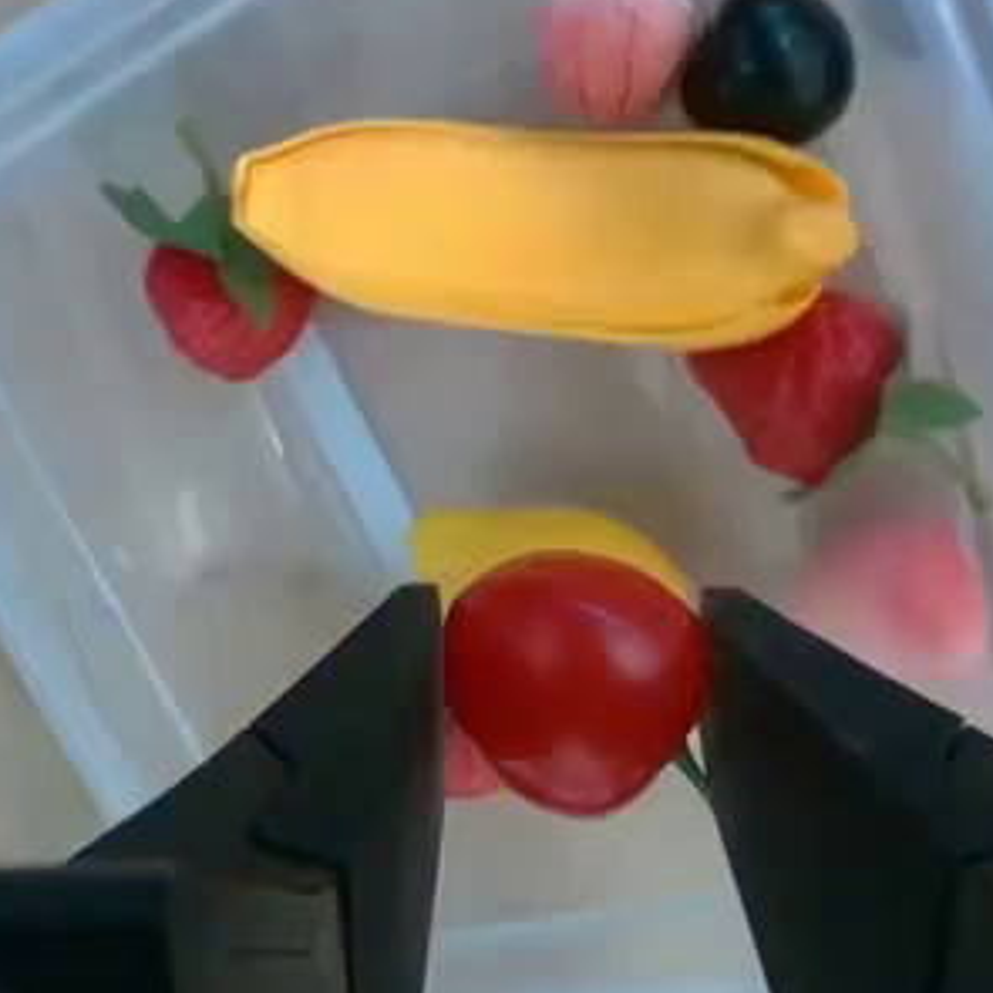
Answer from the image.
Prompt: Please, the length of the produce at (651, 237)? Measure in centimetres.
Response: Around 9.7 centimetres

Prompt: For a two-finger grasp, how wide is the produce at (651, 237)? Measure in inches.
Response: Around 1.3 inches

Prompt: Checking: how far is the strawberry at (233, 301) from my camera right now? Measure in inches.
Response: Around 7.6 inches

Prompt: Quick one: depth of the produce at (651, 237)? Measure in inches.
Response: Around 6.4 inches

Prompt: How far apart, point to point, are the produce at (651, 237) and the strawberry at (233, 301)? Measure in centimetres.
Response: Around 7.6 centimetres

